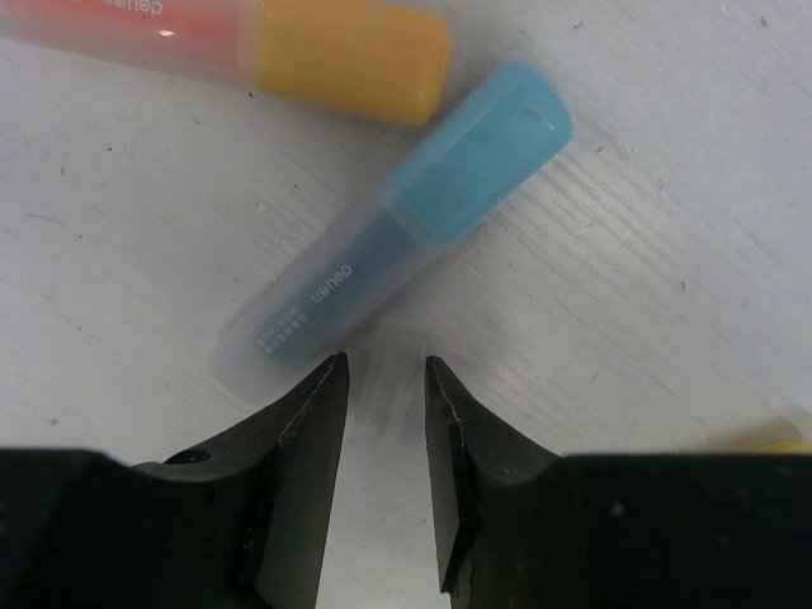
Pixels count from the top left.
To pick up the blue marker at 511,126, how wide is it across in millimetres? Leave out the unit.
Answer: 23
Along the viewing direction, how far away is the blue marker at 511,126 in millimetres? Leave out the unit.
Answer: 110
